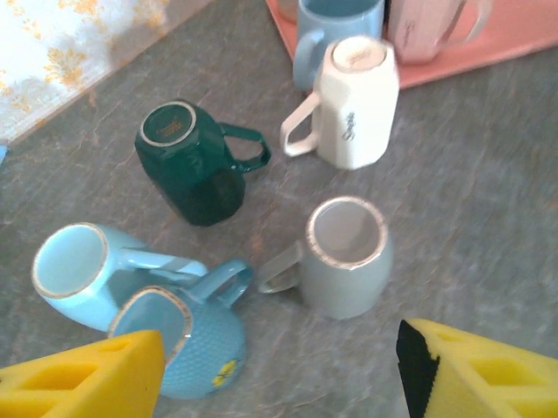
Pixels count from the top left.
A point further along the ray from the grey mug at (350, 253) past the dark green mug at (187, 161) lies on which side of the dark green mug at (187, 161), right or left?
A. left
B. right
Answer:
A. left
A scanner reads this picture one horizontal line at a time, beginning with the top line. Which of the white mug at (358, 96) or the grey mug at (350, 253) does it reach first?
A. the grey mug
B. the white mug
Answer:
B. the white mug
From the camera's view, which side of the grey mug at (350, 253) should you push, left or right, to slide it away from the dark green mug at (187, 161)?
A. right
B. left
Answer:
B. left
